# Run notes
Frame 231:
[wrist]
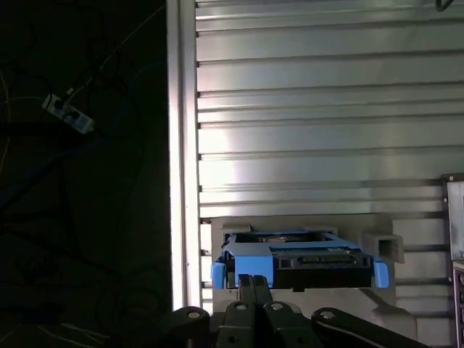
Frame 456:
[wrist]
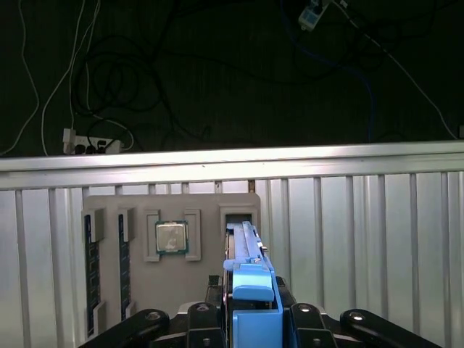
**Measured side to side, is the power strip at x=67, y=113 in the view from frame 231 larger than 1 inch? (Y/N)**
Y

